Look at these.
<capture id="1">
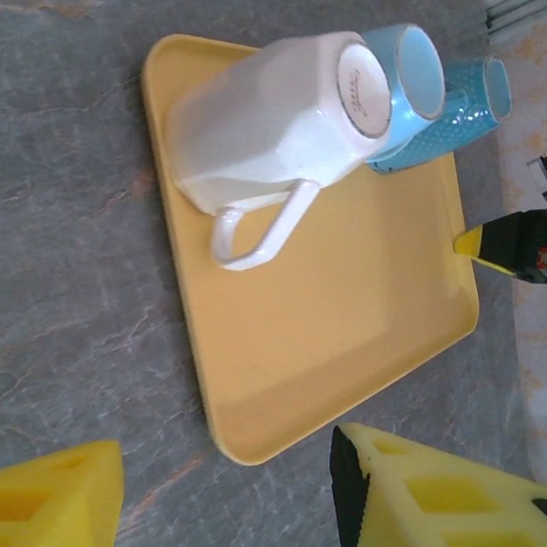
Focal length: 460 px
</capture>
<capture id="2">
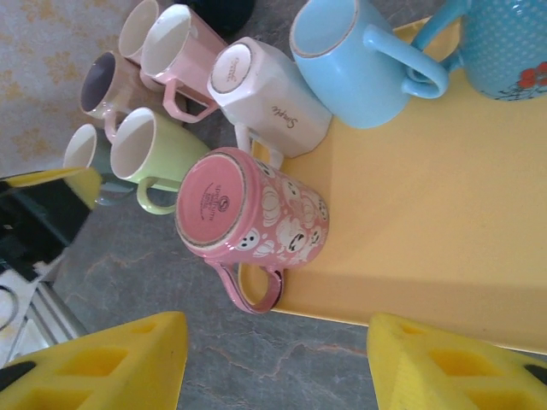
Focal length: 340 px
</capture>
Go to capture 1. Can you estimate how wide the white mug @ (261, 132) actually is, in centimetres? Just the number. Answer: 7.8
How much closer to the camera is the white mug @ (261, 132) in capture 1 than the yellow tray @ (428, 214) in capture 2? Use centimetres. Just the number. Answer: 5.3
